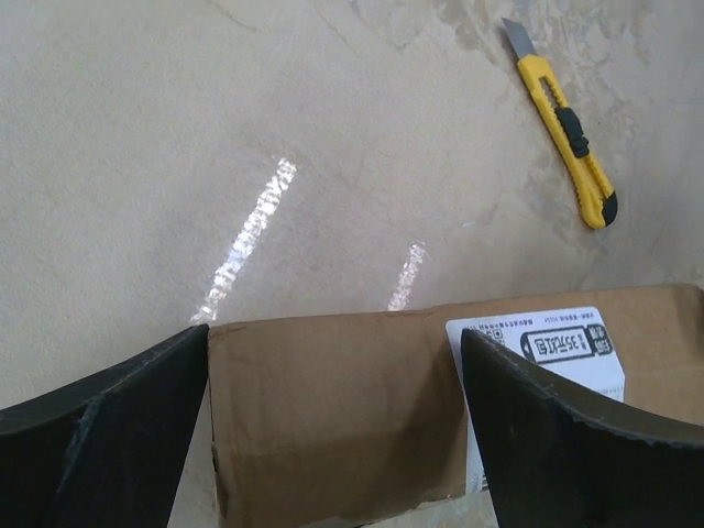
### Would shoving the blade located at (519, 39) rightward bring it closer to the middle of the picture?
No.

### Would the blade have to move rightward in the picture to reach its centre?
No.

